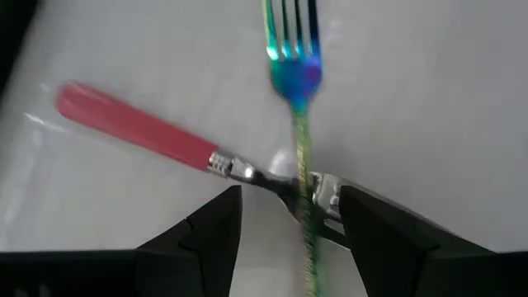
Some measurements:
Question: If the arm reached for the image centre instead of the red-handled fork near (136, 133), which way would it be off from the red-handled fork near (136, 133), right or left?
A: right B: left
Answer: A

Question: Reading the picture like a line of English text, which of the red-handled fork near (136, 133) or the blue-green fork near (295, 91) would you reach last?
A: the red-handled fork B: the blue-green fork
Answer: B

